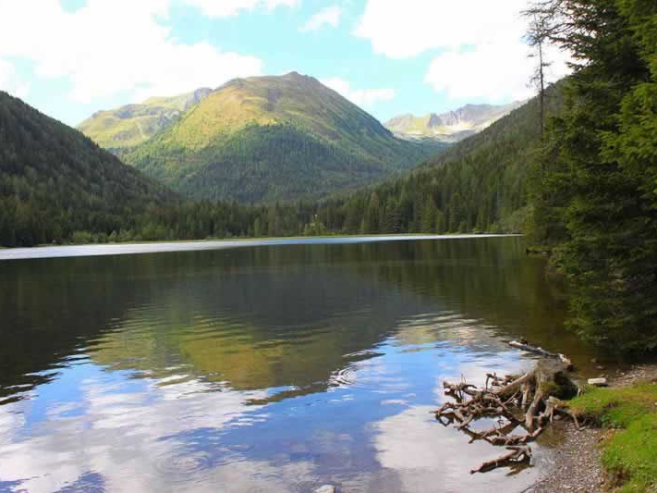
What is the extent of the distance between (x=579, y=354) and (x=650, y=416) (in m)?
11.9

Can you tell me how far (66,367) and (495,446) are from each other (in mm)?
23501

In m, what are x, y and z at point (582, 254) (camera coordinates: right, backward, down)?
(11.43, -24.56, 0.38)

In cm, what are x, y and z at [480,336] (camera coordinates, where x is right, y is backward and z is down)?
(943, -3396, 558)

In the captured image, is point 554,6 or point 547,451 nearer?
point 547,451

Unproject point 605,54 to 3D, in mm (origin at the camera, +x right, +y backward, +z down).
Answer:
(12201, -24032, -8457)

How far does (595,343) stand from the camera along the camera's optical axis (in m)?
26.3

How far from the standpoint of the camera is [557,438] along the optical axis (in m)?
17.0

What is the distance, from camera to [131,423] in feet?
68.7

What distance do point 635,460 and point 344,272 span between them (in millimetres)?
66072

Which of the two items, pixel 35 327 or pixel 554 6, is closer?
pixel 554 6

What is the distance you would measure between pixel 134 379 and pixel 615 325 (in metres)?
22.7

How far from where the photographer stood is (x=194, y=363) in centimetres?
3017

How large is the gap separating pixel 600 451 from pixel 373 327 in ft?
78.0

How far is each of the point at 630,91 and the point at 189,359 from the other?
83.8ft

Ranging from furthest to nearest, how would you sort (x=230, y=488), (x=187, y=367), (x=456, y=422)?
(x=187, y=367), (x=456, y=422), (x=230, y=488)

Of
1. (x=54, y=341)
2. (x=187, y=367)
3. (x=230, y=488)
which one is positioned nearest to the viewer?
(x=230, y=488)

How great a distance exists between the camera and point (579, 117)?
24843mm

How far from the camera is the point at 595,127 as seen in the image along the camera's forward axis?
2467 cm

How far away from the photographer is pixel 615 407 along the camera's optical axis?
17554 mm

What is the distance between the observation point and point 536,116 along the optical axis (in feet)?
213

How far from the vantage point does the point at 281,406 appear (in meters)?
22.0

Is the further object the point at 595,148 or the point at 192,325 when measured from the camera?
the point at 192,325
